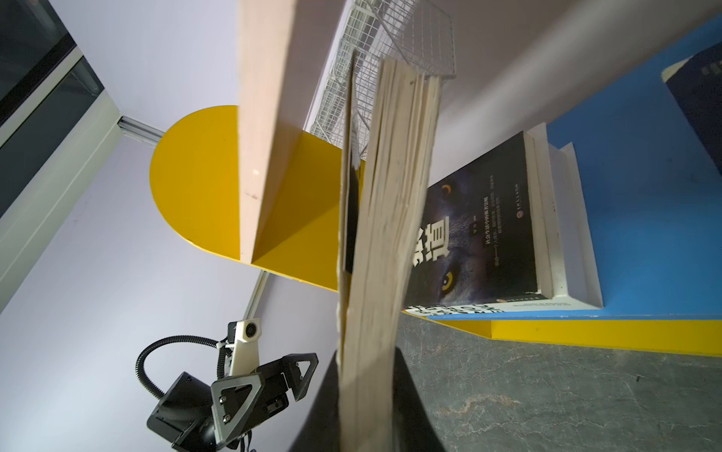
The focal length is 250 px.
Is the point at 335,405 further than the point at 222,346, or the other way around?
the point at 222,346

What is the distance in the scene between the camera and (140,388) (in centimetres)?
66.9

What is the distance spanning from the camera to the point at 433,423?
1.568ft

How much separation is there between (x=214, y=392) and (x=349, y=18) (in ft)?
1.68

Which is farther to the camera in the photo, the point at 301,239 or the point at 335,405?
the point at 301,239

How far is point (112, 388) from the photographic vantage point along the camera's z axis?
65.0 cm

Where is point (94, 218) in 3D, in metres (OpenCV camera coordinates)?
(-0.783, 0.004, 0.732)

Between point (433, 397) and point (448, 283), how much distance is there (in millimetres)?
349

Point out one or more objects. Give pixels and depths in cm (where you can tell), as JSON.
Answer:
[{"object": "wolf-eyed black book", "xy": [480, 234], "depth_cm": 25.3}, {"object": "navy book", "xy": [700, 89]}]

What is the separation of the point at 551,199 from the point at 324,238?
25.4 cm

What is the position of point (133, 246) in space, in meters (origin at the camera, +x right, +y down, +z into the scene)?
(-0.683, 0.080, 0.747)

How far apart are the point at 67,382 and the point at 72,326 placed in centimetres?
12.4

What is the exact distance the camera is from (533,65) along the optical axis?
0.41 m

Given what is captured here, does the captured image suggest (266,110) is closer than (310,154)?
Yes

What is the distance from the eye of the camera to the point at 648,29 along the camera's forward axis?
336 mm

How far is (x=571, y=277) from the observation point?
18.7cm

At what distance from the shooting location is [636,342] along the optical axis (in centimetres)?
26.5

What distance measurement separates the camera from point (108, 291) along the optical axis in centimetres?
69.9
